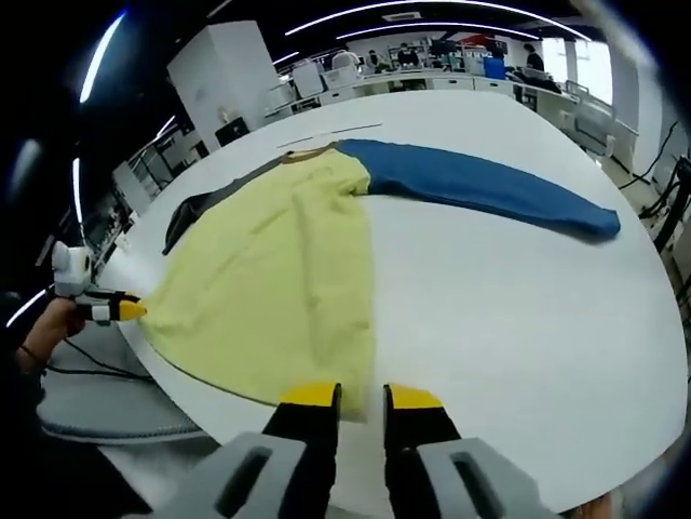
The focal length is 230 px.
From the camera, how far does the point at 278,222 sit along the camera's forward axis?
241mm

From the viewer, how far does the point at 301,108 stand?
2289 millimetres

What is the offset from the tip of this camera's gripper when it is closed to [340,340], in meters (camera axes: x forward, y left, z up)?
(0.016, 0.022, 0.015)

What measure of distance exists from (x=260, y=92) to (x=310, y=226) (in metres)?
3.208

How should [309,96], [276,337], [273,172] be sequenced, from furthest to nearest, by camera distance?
[309,96] > [273,172] > [276,337]

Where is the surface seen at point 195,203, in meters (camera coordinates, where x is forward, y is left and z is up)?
(0.371, 0.335, 0.154)

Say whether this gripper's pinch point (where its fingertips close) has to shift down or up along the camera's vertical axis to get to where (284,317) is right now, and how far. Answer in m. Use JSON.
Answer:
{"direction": "up", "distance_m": 0.025}

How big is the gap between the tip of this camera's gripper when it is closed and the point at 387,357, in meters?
0.012

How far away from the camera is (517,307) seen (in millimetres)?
126

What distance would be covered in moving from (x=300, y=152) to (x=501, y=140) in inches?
14.53

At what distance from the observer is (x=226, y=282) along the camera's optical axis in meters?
0.211

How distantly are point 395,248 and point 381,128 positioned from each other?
13.97 inches

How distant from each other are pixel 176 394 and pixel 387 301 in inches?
8.89

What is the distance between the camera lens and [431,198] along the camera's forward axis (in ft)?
0.683

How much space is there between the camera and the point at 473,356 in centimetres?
12.0

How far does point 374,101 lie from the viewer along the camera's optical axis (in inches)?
24.67

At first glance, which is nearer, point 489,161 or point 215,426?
point 215,426

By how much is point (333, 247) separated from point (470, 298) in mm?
116

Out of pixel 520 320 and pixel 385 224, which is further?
pixel 385 224

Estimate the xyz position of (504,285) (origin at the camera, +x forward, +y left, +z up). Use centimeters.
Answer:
(13.7, -10.4, -0.6)

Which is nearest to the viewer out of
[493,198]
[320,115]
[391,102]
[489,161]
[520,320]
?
[520,320]

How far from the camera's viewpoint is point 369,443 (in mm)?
103

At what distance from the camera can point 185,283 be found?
0.784ft

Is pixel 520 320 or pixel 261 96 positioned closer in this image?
pixel 520 320

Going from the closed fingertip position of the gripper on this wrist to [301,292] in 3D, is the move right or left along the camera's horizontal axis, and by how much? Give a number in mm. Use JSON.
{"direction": "left", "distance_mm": 54}

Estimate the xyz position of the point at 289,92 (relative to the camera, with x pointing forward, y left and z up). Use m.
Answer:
(1.928, 0.783, 2.162)

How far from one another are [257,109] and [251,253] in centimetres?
301.8
